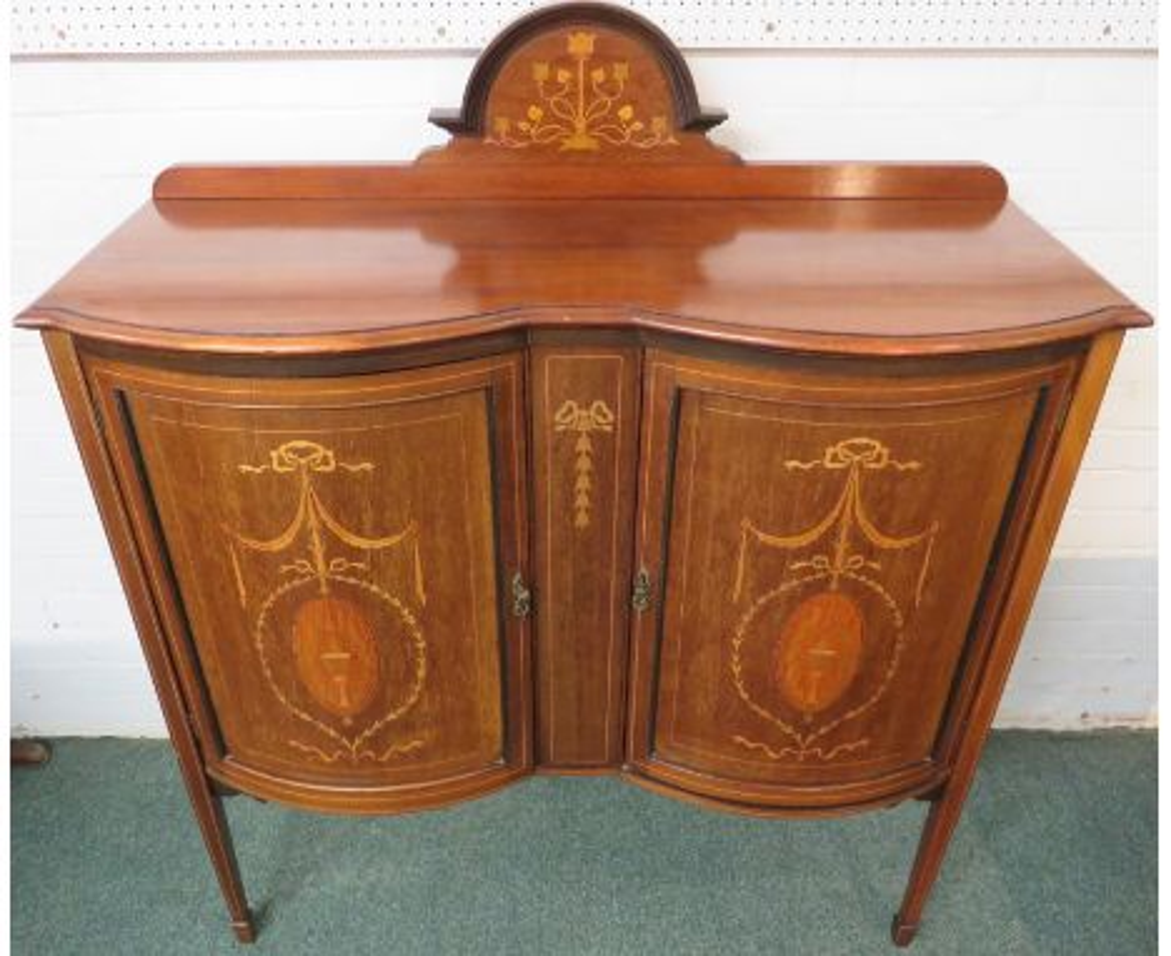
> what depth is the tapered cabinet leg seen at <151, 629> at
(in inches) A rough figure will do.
roughly 76 inches
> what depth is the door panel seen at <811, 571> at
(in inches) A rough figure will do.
roughly 73 inches
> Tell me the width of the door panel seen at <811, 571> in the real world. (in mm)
roughly 416 millimetres
